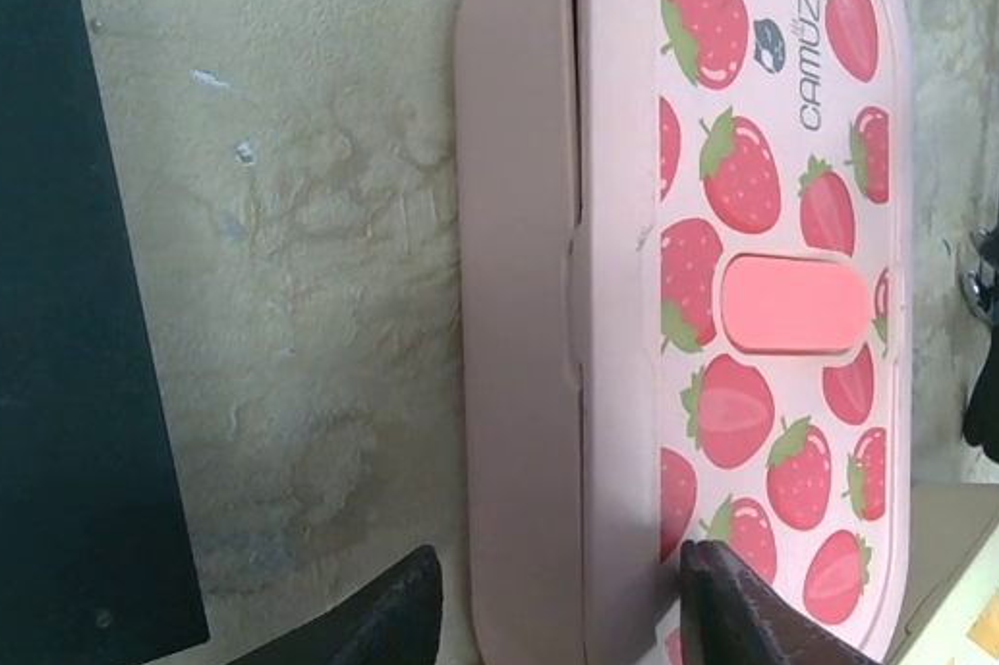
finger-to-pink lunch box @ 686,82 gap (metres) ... 0.09
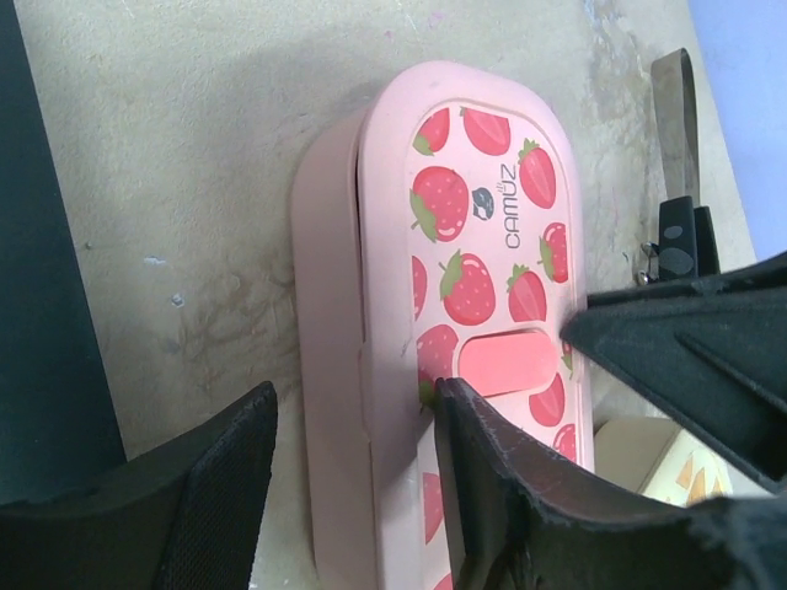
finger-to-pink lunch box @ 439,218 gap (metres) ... 0.05
